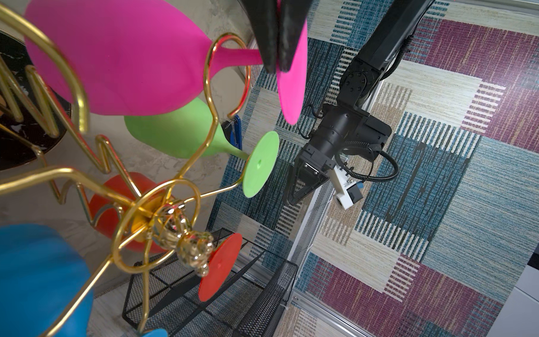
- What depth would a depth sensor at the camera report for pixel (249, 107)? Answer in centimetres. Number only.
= 82.2
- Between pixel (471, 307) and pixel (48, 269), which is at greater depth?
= pixel (471, 307)
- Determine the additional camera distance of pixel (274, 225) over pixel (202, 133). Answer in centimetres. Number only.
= 54.2
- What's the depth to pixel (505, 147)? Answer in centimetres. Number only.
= 53.4
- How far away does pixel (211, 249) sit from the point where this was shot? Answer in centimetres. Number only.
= 13.1
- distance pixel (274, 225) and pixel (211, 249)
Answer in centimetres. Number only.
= 66.5
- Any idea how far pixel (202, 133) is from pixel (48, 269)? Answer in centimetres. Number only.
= 17.2
